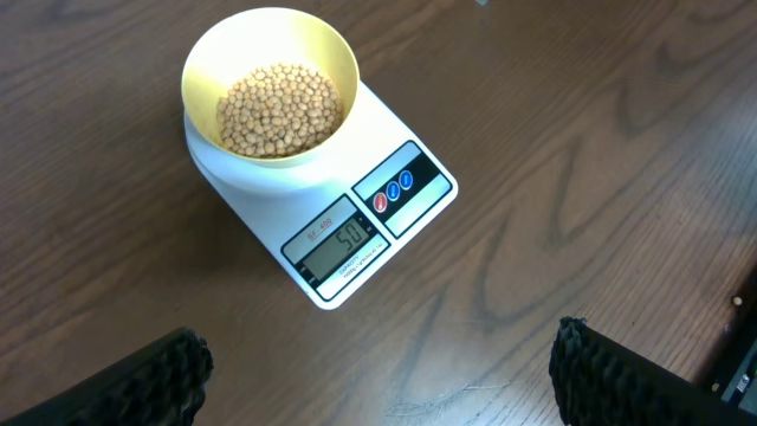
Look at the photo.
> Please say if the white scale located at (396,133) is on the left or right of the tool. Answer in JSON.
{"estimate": "right"}
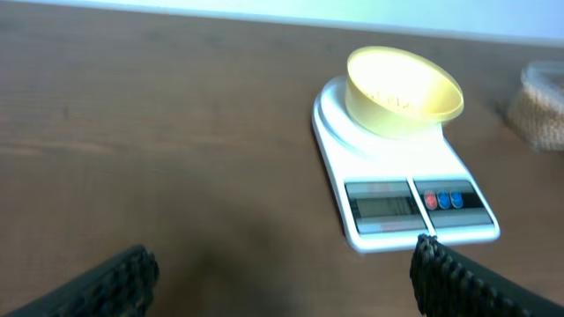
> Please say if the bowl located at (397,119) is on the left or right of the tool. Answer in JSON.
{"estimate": "right"}
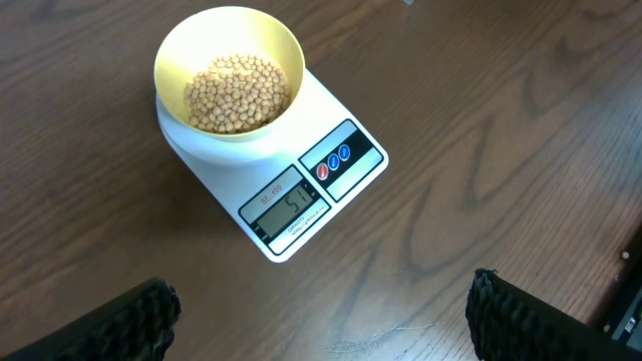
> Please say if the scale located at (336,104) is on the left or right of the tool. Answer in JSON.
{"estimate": "right"}
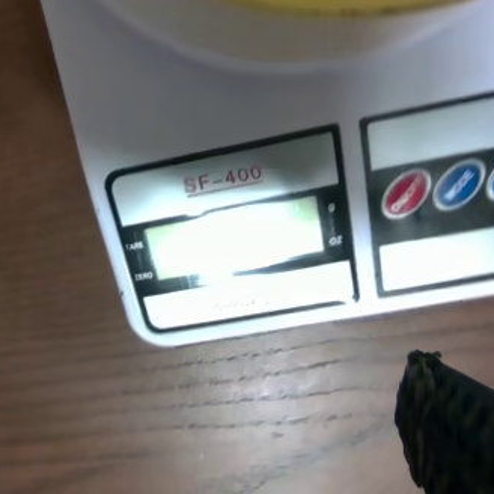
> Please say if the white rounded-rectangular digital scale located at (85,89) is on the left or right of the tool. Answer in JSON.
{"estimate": "left"}
